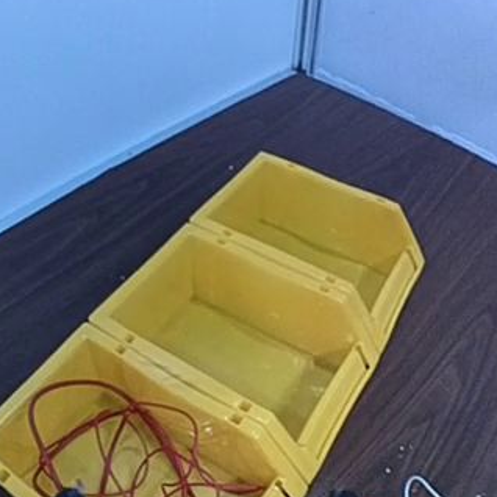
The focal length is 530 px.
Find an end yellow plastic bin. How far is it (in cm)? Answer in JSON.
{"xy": [328, 228], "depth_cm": 48.7}
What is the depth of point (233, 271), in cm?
40.9
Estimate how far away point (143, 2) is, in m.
0.548
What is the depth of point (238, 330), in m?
0.437
